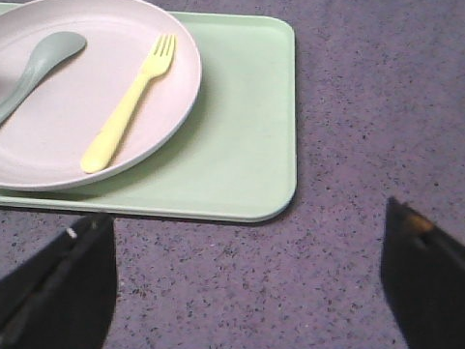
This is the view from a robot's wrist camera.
The plate at 32,154 never gets reached by a sideways scan starting at the image centre if the scan goes which way, right or left? right
Which border of the image, left or right, is farther from the plate at 32,154? right
